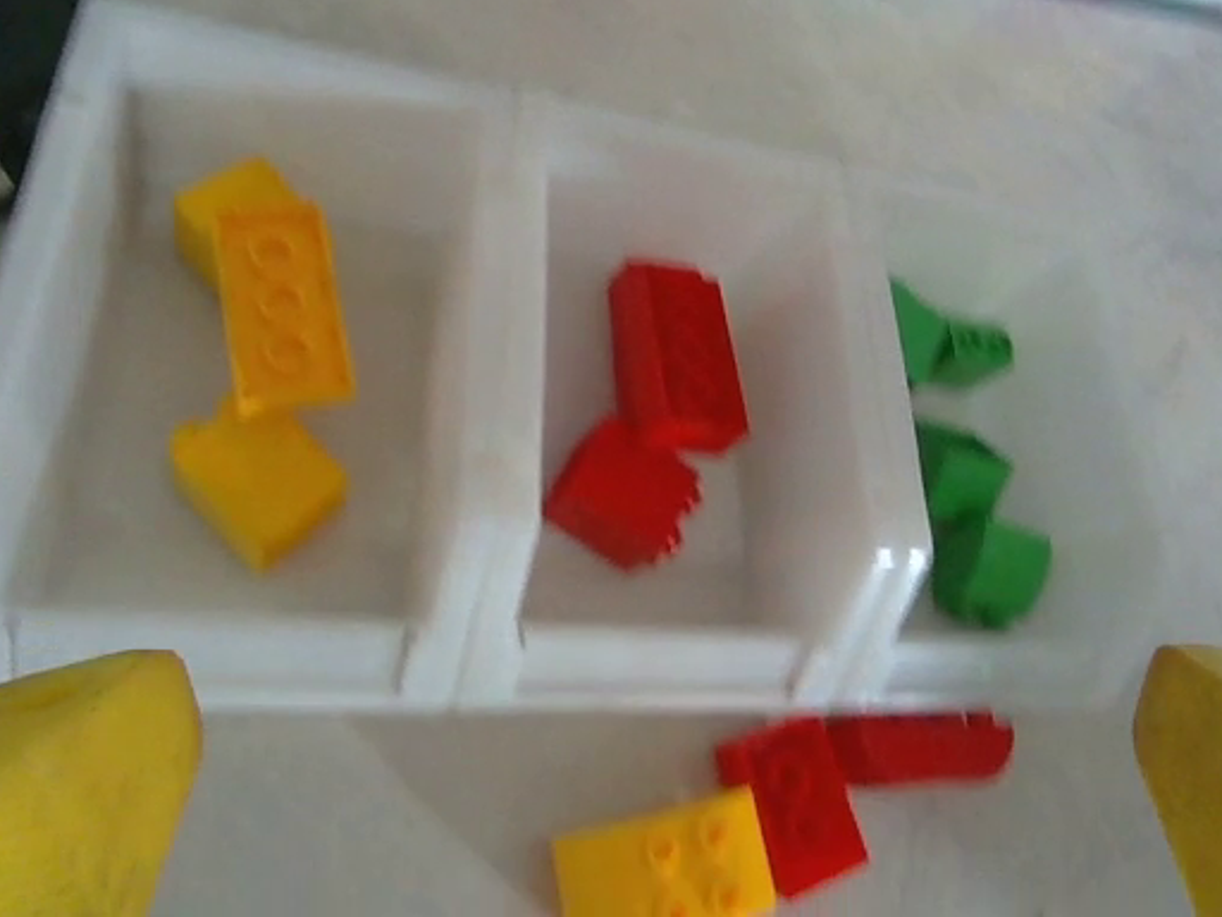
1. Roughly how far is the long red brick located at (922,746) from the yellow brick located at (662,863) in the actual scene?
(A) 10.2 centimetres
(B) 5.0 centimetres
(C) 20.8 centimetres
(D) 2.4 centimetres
(A)
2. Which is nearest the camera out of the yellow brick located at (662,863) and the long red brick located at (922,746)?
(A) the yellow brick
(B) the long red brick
(A)
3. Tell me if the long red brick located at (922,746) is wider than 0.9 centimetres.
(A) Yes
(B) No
(A)
